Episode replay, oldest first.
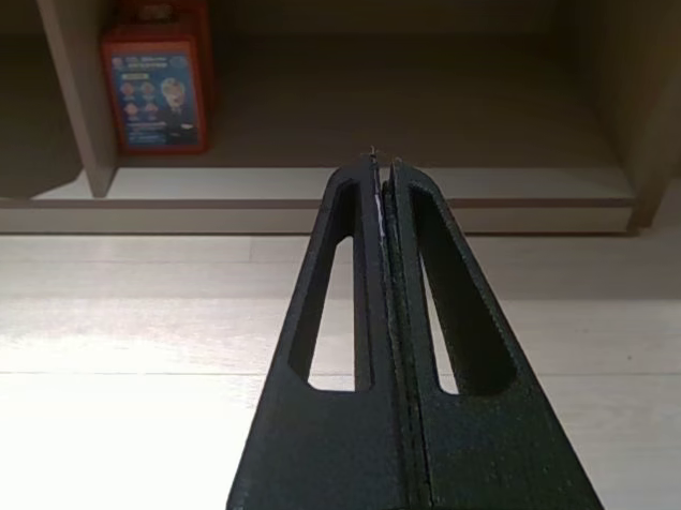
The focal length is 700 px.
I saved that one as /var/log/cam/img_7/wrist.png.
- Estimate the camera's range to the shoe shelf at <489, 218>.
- 104.3 cm
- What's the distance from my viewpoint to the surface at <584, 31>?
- 119.6 cm
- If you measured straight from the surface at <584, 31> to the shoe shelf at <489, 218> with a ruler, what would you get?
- 41.8 cm
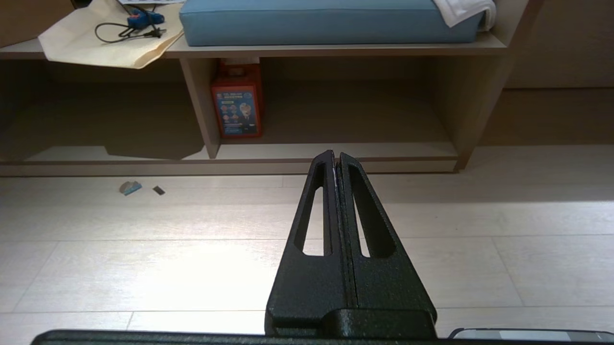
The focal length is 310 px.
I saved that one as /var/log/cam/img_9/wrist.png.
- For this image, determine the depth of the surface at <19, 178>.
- 103.6 cm
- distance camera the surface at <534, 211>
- 92.8 cm
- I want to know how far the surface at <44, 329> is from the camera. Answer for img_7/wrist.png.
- 92.9 cm
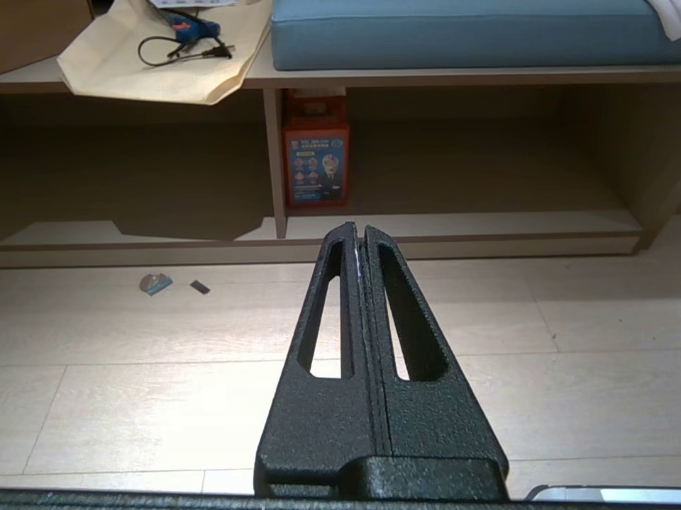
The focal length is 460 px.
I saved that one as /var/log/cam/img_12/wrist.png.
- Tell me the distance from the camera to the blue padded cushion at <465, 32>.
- 73.2 cm
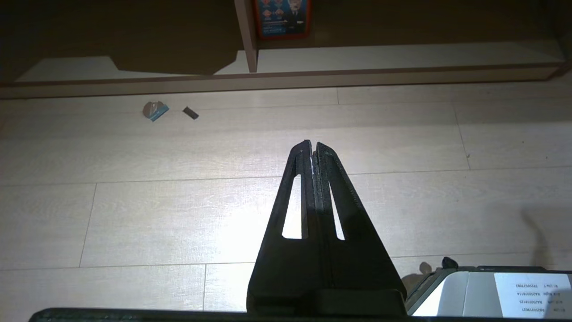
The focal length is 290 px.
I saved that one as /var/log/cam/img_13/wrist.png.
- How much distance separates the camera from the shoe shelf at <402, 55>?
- 73.8 cm
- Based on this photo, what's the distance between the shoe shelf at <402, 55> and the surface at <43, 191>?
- 96.0 cm
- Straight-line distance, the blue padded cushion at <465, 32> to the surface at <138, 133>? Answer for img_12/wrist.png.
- 90.9 cm
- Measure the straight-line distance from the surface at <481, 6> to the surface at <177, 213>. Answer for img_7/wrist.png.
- 72.8 cm
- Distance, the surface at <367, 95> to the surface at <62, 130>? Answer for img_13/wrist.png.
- 81.9 cm
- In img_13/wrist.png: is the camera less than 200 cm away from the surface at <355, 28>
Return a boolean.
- True
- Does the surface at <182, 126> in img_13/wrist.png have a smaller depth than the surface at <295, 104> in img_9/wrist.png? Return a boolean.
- True
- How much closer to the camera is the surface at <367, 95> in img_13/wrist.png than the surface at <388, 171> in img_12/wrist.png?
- 36.4 cm
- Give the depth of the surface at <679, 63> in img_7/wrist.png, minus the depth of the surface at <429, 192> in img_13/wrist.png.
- 20.0 cm
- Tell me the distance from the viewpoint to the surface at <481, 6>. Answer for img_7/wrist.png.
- 132.4 cm
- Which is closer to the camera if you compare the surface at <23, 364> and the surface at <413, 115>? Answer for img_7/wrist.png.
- The surface at <23, 364>
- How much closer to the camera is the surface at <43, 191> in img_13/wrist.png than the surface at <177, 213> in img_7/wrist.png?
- 31.6 cm
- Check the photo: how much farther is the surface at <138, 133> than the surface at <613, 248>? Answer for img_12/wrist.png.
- 19.0 cm
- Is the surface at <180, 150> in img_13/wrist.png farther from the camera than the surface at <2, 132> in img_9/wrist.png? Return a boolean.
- False
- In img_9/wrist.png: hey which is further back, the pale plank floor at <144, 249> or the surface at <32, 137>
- The surface at <32, 137>
